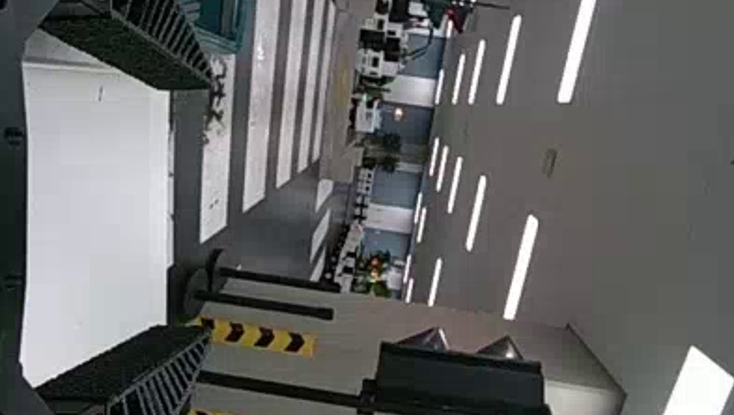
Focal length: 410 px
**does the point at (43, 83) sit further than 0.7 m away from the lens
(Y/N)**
N

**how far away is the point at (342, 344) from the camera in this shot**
2.57 m

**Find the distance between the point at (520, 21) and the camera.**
5.84 m

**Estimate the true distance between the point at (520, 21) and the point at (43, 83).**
6.55 m

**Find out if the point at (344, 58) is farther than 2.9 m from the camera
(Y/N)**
Y

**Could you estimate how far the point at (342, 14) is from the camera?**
6.28 m

